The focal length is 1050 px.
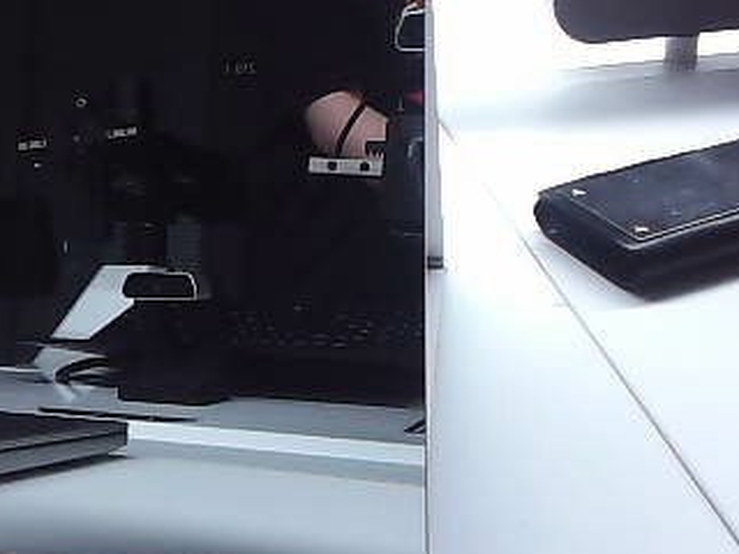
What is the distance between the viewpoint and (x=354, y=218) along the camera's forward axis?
30.7cm

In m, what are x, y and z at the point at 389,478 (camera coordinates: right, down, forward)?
(0.005, 0.061, 0.325)

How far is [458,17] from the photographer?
3.118ft

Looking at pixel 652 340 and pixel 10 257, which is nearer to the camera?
pixel 10 257

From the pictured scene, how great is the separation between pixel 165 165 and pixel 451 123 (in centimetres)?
42.3

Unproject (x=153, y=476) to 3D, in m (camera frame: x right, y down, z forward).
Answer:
(-0.068, 0.063, 0.331)

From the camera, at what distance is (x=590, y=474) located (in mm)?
383

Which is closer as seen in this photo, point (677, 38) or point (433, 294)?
point (433, 294)

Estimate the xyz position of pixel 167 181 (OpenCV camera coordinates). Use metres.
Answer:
(-0.060, -0.029, 0.309)

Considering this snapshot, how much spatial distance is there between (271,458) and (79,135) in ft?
0.377

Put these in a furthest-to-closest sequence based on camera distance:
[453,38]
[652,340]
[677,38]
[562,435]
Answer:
[453,38] > [677,38] > [652,340] > [562,435]

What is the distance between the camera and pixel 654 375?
43.7 centimetres

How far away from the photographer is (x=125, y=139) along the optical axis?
1.009 ft

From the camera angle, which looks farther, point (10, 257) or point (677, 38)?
point (677, 38)

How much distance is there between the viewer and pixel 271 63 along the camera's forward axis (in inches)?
11.77

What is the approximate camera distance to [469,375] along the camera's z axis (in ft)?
1.446

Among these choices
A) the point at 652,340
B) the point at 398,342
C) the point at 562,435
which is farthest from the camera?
the point at 652,340

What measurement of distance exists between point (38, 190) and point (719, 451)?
253 millimetres

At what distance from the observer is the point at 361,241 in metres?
0.308

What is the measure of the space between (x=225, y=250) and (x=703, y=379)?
217mm

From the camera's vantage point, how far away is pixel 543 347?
457 mm

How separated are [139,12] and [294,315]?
10.1 centimetres

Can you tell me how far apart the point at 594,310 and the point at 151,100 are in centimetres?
25.1
